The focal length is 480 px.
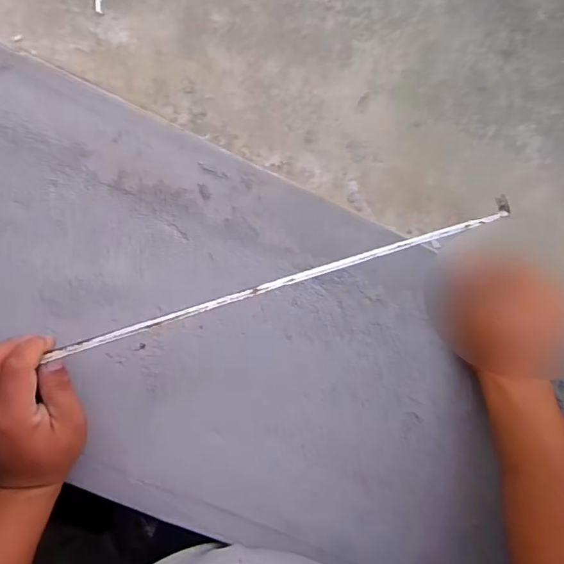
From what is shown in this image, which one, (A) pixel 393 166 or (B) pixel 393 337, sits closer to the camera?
(B) pixel 393 337

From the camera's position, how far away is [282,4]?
7.154 feet

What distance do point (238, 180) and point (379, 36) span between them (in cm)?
202.8

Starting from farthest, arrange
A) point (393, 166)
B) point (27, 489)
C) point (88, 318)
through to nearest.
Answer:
1. point (393, 166)
2. point (88, 318)
3. point (27, 489)

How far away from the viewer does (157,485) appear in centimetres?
49.3

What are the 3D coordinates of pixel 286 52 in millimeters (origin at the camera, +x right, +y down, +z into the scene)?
(19, -1053, 2184)

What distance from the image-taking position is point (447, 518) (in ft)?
1.727

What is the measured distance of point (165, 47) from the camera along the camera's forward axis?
2121mm

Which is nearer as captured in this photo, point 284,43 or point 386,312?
point 386,312

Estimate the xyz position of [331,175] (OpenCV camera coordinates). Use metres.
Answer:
(0.236, -0.504, 2.258)

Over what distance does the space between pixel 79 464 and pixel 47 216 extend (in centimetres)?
25.1

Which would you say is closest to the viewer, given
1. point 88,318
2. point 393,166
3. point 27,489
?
point 27,489

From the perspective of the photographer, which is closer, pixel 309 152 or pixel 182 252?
pixel 182 252

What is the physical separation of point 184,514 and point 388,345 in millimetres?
277

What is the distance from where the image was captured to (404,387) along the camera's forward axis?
1.664 ft

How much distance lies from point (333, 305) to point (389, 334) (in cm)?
6.7

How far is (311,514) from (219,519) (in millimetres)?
97

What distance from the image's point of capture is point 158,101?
2.161 meters

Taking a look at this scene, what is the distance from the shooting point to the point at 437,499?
0.521 meters

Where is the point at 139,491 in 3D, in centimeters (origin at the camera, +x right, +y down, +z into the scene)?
(-14.8, 21.7, 49.2)

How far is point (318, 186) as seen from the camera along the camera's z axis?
2271mm

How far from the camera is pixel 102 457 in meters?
0.487

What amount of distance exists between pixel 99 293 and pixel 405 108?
201.8cm
